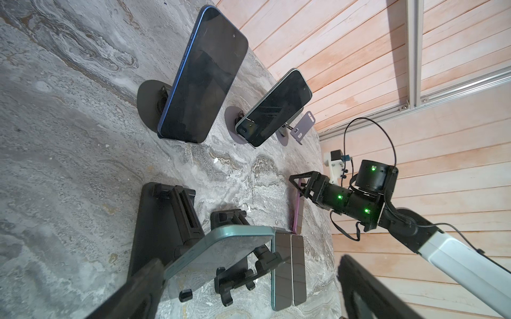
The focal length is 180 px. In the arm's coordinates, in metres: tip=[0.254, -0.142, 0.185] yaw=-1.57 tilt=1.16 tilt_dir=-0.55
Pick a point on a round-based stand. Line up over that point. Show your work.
Round-based stand: pixel (153, 92)
Where the gripper would land: (189, 260)
Offset right in the picture ≈ -0.024 m
Offset up in the picture ≈ 0.198 m
Picture right, in the arm's axes = (cos(yaw), sin(yaw)) = (cos(-1.57), sin(-1.57)) = (0.001, -1.000)
Picture up, in the arm's axes = (-sin(yaw), cos(yaw)) = (1.000, 0.001)
Move = offset right × picture right + offset up × picture up = -0.024 × (0.001, -1.000) + 0.198 × (1.000, 0.001) = (0.198, 0.024) m
Target = tip + move = (0.254, -0.142) + (0.198, 0.024) = (0.452, -0.118) m
Length of the move = √(0.198² + 0.024²) = 0.199 m
Already lined up (within 0.02 m)? 0.199 ≥ 0.02, so no
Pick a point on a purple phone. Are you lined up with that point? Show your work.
Purple phone: pixel (299, 202)
Where the gripper would land: (189, 260)
Offset right in the picture ≈ 0.388 m
Offset up in the picture ≈ 0.120 m
Picture right, in the arm's axes = (cos(yaw), sin(yaw)) = (cos(-1.57), sin(-1.57)) = (0.001, -1.000)
Picture up, in the arm's axes = (-sin(yaw), cos(yaw)) = (1.000, 0.001)
Move = offset right × picture right + offset up × picture up = 0.388 × (0.001, -1.000) + 0.120 × (1.000, 0.001) = (0.120, -0.388) m
Target = tip + move = (0.254, -0.142) + (0.120, -0.388) = (0.374, -0.530) m
Length of the move = √(0.120² + (-0.388)²) = 0.406 m
Lined up (within 0.02 m)? 0.406 ≥ 0.02, so no
